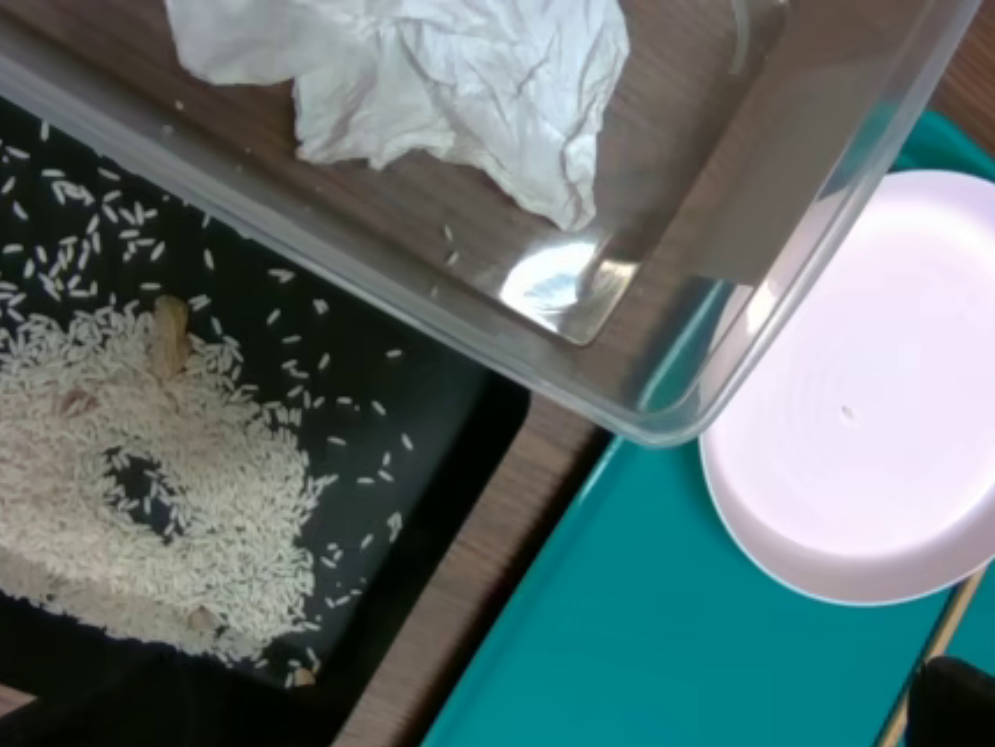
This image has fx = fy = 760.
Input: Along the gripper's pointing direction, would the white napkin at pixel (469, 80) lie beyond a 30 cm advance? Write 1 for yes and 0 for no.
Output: 0
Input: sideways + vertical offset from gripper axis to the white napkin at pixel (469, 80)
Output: Shift 2.8 cm to the left and 6.4 cm up.
